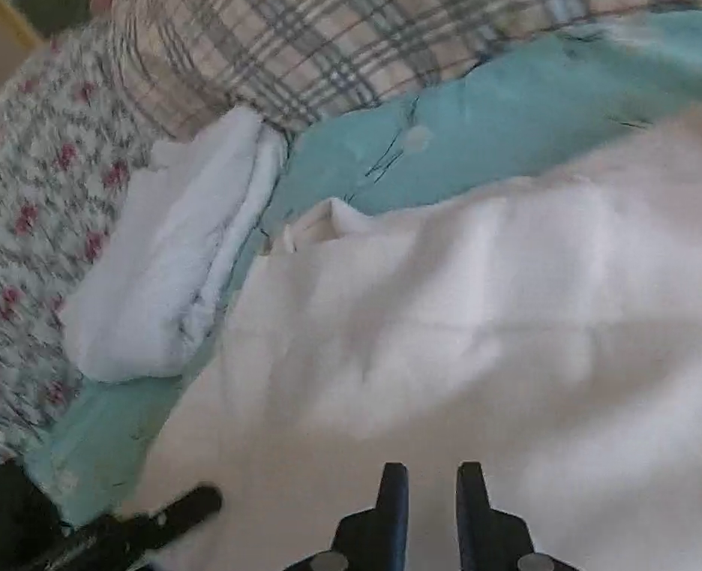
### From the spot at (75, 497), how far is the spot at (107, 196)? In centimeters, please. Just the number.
42.7

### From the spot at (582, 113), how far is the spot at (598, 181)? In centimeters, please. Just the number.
10.3

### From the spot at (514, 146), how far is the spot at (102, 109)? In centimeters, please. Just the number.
62.0

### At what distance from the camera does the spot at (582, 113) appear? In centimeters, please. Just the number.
24.3

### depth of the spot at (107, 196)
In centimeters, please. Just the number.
63.2

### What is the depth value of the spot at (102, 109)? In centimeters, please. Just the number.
60.1

